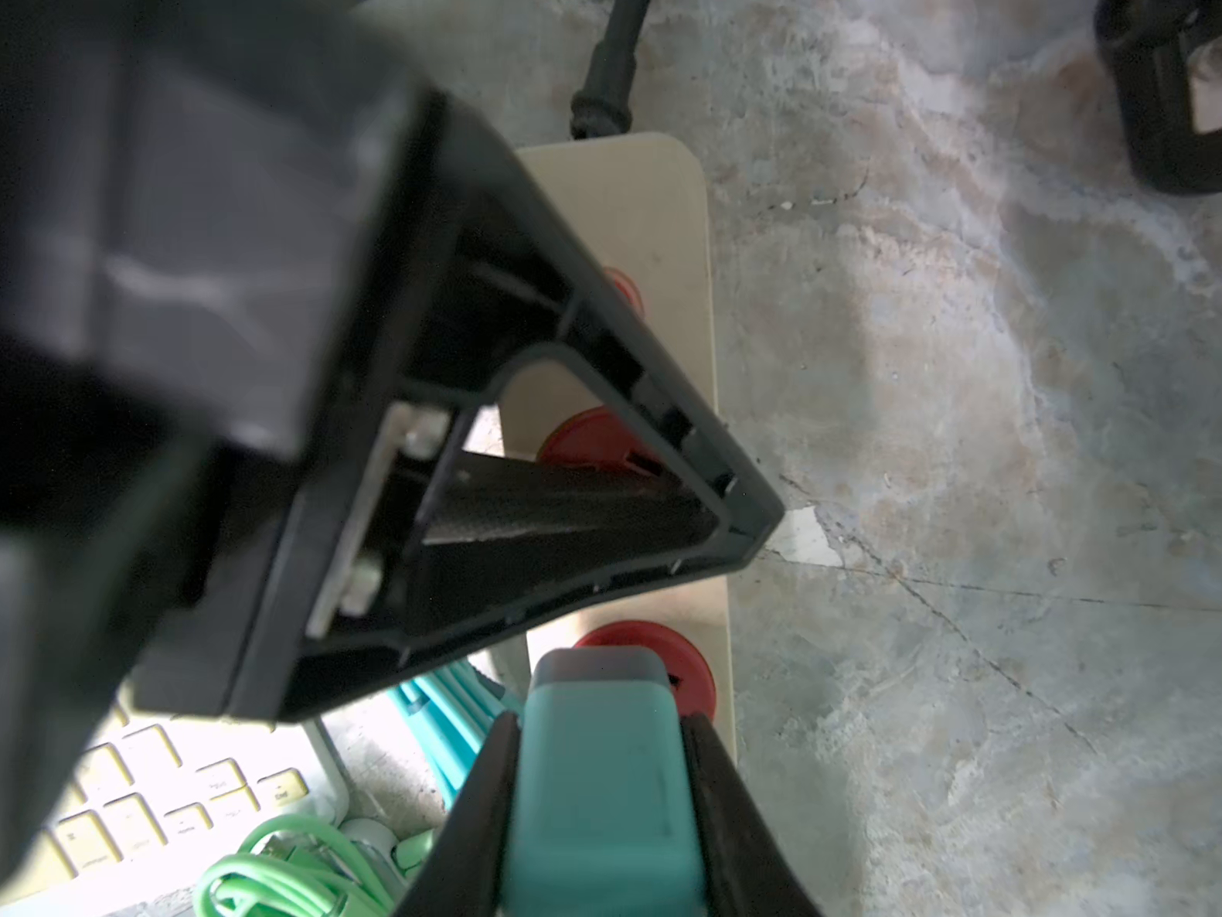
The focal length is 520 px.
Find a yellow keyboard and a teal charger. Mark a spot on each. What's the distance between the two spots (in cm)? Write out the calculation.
Yellow keyboard: pixel (173, 786), depth: about 15.8 cm
Teal charger: pixel (601, 831), depth: about 6.7 cm
Difference in the image plane: about 13.8 cm
Depth difference = 15.8 - 6.7 = 9.1 cm
Distance = sqrt(difference in the image plane^2 + depth difference^2) = sqrt(13.8^2 + 9.1^2) = 16.5 cm
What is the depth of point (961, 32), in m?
0.121
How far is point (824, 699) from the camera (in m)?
0.153
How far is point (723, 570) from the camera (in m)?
0.092
